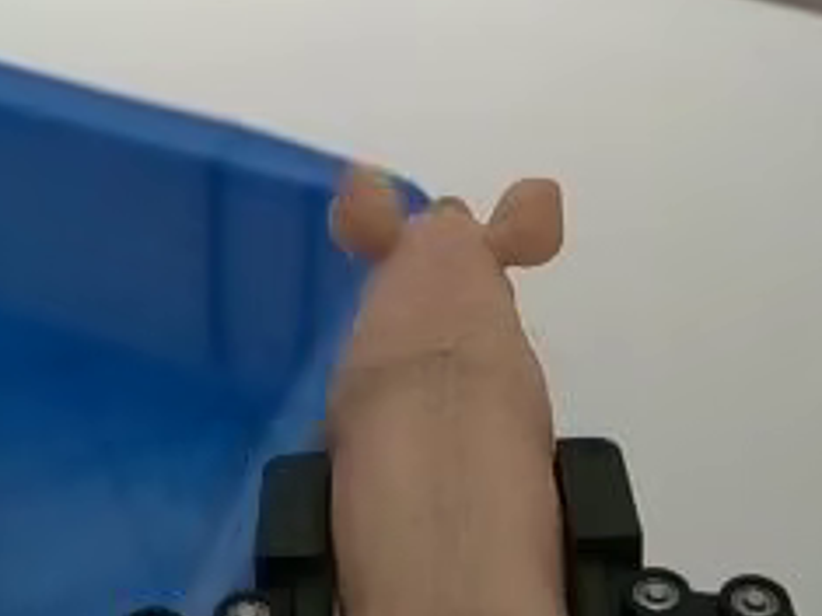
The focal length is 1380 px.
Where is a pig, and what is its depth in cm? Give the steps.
Pixel: (438, 421)
Endpoints: (334, 479), (550, 479)
Apparent size = 550 - 334 = 216 px
Real size ≈ 2.5 cm
Depth = focal length · real size / apparent size = 1380 · 2.5 / 216 = 16.0 cm
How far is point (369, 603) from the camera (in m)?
0.145
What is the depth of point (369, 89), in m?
0.452
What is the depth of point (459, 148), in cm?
43.3
